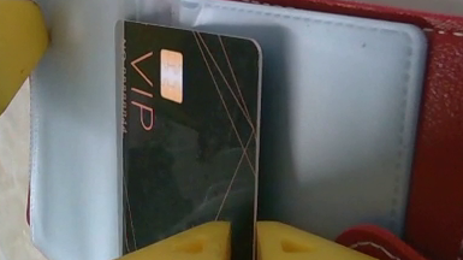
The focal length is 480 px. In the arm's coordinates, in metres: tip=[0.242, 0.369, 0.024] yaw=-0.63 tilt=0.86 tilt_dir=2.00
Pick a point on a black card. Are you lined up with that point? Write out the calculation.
Black card: at (191, 82)
Spot straight below the gripper: (287, 226)
Error right in the picture ~ -0.016 m
Error up in the picture ~ 0.030 m
Picture right, in the arm's axes = (cos(yaw), sin(yaw)) = (cos(-0.63), sin(-0.63)) = (0.808, -0.589)
Picture up, in the arm's axes = (-sin(yaw), cos(yaw)) = (0.589, 0.808)
Move = error right * picture right + error up * picture up = -0.016 * (0.808, -0.589) + 0.030 * (0.589, 0.808) = (0.005, 0.034) m
Target = tip + move = (0.242, 0.369) + (0.005, 0.034) = (0.247, 0.403) m
Distance to move = sqrt(0.005**2 + 0.034**2) = 0.034 m
Lined up (within 0.02 m)? 0.034 >= 0.02, so no
